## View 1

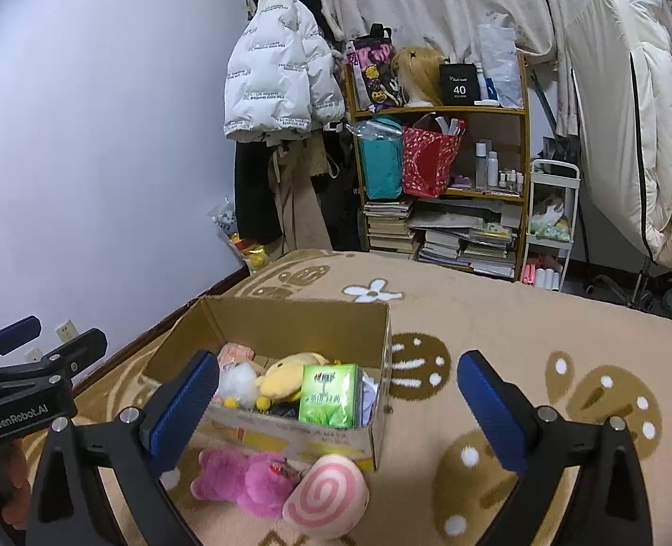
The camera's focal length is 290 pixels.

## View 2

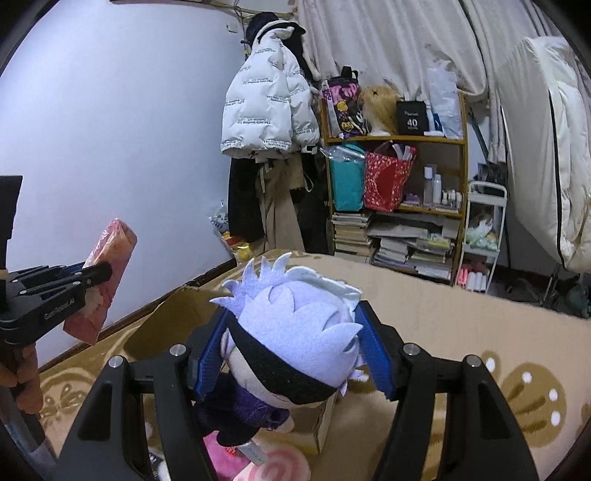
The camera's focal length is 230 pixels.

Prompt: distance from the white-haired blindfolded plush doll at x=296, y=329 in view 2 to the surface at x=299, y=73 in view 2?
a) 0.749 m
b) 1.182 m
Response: b

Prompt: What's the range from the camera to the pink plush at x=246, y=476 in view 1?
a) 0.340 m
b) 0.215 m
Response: b

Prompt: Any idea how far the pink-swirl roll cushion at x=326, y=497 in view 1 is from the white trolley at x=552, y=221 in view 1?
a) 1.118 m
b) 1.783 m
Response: a

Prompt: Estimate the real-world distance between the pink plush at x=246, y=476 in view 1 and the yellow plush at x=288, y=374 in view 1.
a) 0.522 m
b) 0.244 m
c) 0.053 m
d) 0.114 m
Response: d

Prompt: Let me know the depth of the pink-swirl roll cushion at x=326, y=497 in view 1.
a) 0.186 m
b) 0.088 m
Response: a

